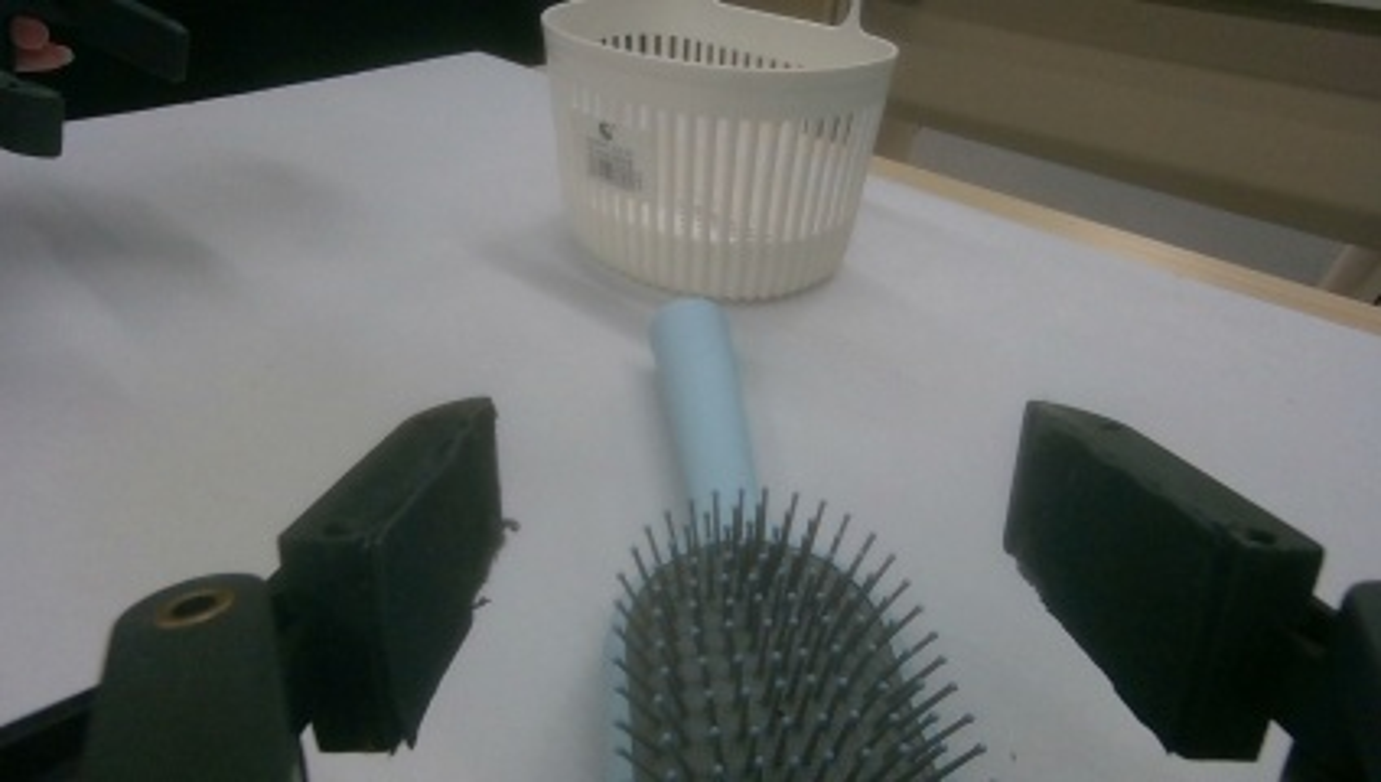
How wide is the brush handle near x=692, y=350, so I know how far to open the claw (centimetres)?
It measures about 2.6 cm.

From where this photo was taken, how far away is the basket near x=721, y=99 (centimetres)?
Approximately 25.8 cm.

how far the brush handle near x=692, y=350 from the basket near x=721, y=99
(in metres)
Best guess: 0.093 m.

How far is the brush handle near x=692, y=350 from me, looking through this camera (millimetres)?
Roughly 250 mm from the viewpoint.

